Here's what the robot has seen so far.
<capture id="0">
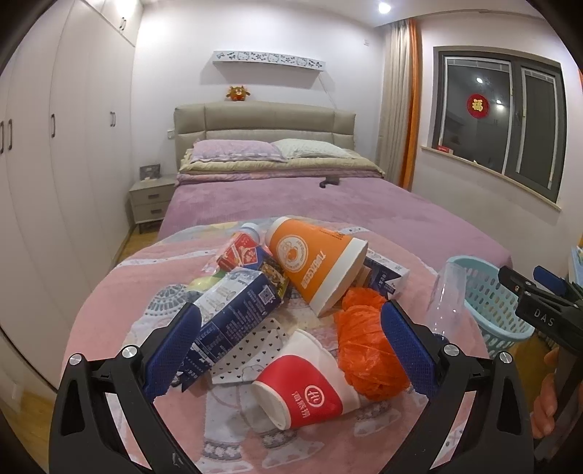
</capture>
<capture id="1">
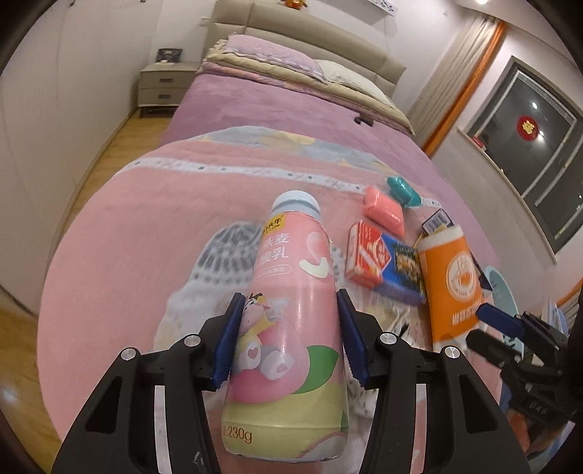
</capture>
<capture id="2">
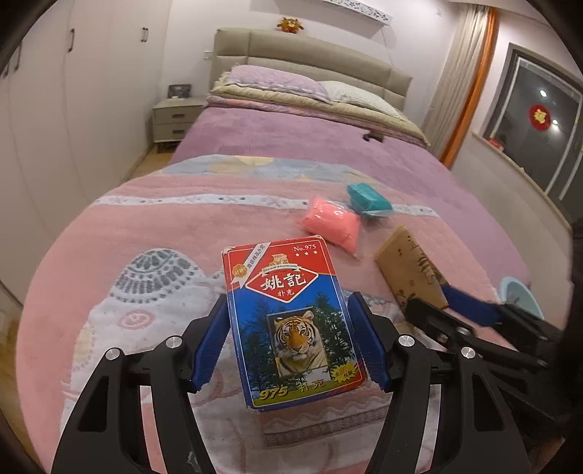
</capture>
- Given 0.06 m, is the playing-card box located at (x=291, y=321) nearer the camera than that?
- no
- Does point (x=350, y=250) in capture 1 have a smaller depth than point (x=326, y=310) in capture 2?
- no
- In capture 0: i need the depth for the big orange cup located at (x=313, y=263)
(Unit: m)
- 0.249 m
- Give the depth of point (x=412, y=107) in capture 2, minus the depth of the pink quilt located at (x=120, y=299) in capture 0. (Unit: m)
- 1.713 m
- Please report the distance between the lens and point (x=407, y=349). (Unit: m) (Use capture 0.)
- 0.078 m
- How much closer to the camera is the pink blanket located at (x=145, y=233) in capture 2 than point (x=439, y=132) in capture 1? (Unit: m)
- 1.614 m
